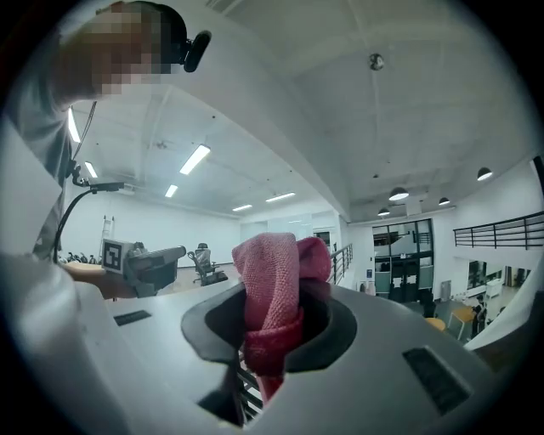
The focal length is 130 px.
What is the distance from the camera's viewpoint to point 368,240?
6.100 metres

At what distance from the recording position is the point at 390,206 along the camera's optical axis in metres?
5.215

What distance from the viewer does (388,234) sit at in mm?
5714

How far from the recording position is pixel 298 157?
1.358m

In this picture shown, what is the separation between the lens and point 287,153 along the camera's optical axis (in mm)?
1292

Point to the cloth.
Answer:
(270, 279)

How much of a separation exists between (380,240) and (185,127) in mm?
9570

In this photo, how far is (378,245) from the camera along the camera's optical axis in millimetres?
5943

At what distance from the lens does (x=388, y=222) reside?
18.096 feet

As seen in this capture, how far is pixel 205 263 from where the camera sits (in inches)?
148.06

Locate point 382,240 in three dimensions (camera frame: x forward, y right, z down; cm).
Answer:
(584.2, 628.0, 145.9)

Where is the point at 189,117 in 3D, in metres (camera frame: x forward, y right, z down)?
(2.087, -1.754, -2.077)

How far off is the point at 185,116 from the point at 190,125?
0.251 metres

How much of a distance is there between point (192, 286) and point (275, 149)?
4217 millimetres
